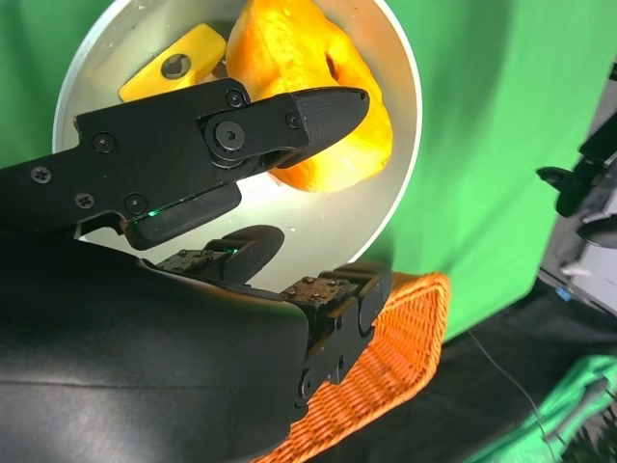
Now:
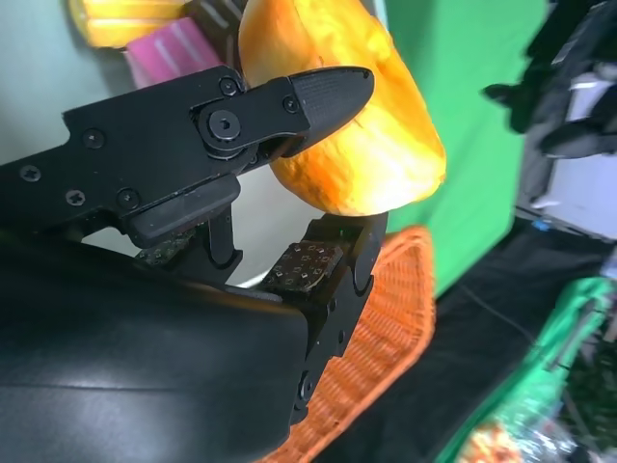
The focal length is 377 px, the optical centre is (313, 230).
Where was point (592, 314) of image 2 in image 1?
[602, 394]
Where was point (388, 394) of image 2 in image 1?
[380, 426]
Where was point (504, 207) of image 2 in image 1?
[529, 270]
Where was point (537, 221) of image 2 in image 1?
[561, 288]
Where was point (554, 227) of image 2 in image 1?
[577, 298]
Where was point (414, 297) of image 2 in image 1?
[423, 337]
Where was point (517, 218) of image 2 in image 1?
[540, 282]
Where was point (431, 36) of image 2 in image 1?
[485, 106]
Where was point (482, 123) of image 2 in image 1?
[519, 189]
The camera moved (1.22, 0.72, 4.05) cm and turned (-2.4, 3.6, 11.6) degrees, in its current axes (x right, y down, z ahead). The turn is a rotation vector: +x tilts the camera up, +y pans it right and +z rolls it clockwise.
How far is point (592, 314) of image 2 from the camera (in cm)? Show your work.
Same point in image 1: (602, 394)
Lens distortion: small
Corrected for the turn = (602, 394) rotated by (2.4, -3.6, -11.6) degrees = (586, 314)
Parallax in x = 586 − 592 = -6 px, too small to triangulate
Estimated depth ≈ 88.8 cm
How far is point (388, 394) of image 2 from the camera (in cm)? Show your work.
Same point in image 1: (380, 426)
Lens distortion: small
Corrected for the turn = (380, 426) rotated by (2.4, -3.6, -11.6) degrees = (390, 390)
Parallax in y = 390 − 394 = -4 px, too small to triangulate
Estimated depth ≈ 78.2 cm
